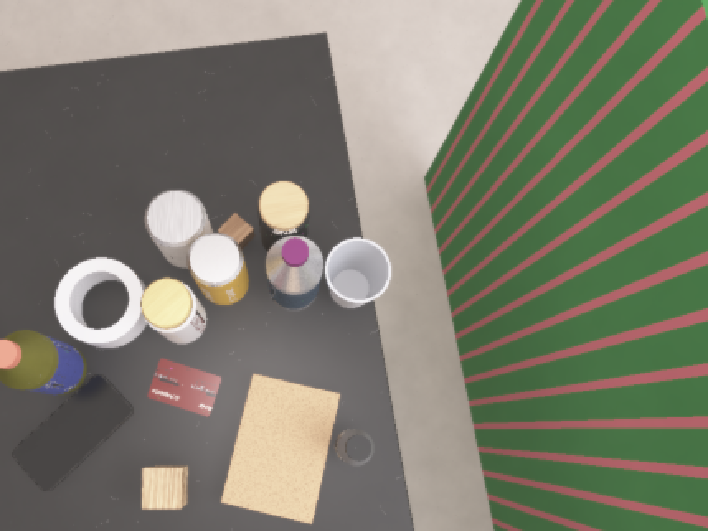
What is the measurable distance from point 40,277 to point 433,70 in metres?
1.237

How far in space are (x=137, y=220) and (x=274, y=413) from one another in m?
0.328

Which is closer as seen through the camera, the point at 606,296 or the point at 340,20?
the point at 606,296

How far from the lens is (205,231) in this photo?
0.768 meters

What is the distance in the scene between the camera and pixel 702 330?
26.83 inches

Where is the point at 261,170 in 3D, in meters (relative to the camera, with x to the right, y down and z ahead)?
(-0.132, -0.134, 0.893)

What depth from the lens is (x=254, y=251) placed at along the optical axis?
33.92 inches

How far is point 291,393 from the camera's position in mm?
797

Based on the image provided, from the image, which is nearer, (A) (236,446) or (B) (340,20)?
(A) (236,446)

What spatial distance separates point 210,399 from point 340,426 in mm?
175

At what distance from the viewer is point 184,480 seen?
74.7cm

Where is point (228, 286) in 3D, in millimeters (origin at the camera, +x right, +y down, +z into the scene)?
(-150, 25, 740)

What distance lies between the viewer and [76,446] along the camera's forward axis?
763mm

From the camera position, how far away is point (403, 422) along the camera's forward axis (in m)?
1.490

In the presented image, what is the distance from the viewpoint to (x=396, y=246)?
5.253ft

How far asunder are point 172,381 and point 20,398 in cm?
19.8

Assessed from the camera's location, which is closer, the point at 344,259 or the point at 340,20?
the point at 344,259
